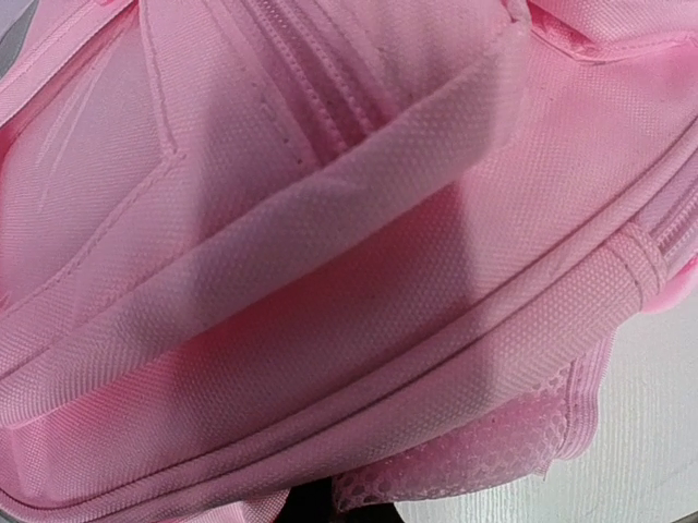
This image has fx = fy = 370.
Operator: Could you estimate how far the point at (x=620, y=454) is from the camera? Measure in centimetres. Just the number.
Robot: 14.1
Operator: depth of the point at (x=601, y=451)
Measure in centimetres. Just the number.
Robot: 14.5
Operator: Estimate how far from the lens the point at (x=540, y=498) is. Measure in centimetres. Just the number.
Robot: 14.8
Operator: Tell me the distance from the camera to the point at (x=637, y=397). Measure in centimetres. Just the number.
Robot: 14.6
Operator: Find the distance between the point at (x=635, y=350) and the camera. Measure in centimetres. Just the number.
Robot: 15.1
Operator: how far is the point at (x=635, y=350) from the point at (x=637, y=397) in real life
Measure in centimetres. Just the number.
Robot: 2.7
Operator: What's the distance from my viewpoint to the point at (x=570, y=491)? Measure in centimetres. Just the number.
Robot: 14.4
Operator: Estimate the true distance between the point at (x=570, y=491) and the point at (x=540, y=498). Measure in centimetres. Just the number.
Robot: 1.8
